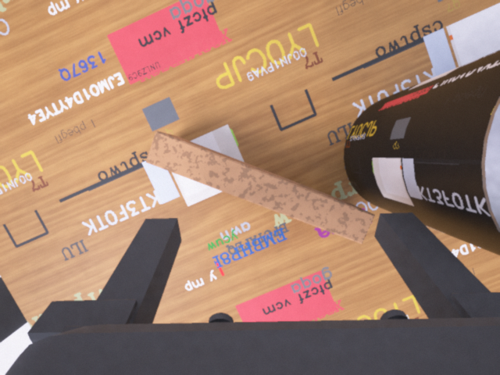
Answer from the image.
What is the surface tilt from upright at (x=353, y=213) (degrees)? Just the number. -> 89
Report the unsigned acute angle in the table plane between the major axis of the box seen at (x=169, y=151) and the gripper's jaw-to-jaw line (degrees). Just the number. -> 23
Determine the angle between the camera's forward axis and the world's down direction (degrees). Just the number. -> 7
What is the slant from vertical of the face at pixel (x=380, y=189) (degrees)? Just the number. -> 0
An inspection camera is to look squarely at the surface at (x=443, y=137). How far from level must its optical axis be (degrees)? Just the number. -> 0
